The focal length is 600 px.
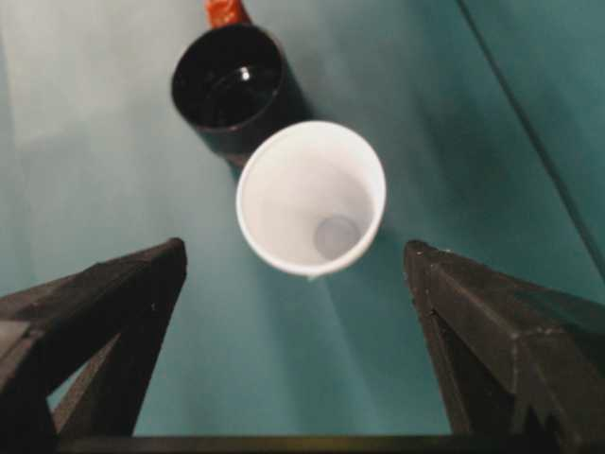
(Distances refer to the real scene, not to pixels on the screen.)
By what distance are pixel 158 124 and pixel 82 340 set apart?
1.205 feet

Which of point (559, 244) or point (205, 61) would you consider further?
point (205, 61)

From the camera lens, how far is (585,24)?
1.205ft

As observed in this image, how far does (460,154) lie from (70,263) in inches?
10.53

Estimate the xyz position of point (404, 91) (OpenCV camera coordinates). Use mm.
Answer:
(58, -106, 382)

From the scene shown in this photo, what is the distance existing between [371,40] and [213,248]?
0.18 metres

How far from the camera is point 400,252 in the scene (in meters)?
0.35

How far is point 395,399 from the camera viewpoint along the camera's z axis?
12.91 inches

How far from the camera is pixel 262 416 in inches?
13.47

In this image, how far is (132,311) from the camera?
9.4 centimetres

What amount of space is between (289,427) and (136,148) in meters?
0.22

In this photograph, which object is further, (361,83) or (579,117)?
(361,83)

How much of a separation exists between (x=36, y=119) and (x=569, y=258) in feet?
1.27

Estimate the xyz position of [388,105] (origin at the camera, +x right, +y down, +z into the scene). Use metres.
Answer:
(0.047, -0.097, 0.382)

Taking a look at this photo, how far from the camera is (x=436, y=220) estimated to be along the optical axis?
13.84 inches

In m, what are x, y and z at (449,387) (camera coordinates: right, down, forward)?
(0.024, 0.023, 0.104)

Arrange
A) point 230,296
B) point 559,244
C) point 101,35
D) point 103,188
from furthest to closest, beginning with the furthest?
point 101,35, point 103,188, point 230,296, point 559,244

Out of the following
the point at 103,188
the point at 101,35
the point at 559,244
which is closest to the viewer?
the point at 559,244

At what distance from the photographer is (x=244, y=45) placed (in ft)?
1.23

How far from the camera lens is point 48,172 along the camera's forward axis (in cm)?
42.9

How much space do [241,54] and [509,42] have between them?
172mm

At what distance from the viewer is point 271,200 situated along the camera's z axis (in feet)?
1.07

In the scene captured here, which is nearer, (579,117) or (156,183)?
(579,117)
